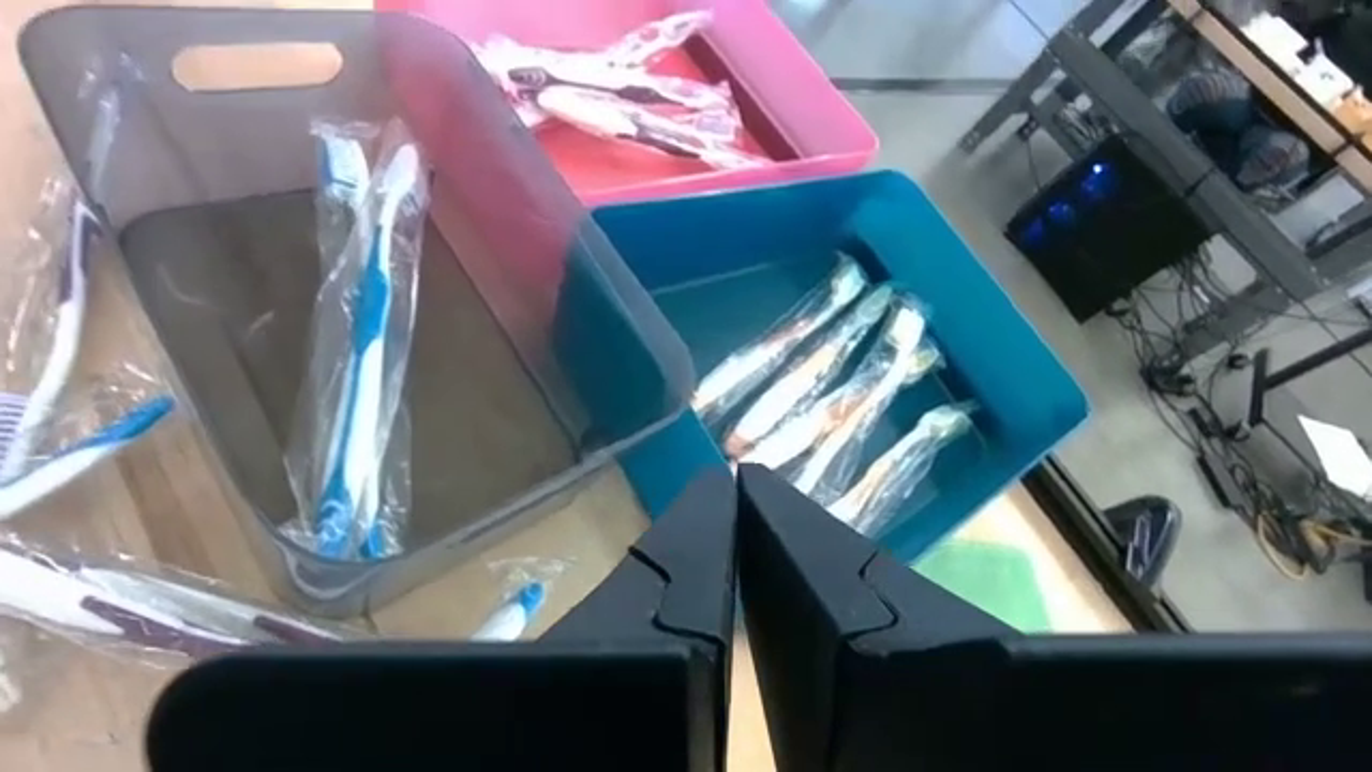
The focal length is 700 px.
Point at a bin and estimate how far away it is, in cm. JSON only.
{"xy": [549, 363], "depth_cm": 31.0}
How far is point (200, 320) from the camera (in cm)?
25.3
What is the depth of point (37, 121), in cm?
26.1
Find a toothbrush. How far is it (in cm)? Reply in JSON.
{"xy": [346, 511], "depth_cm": 20.9}
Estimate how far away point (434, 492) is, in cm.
26.0
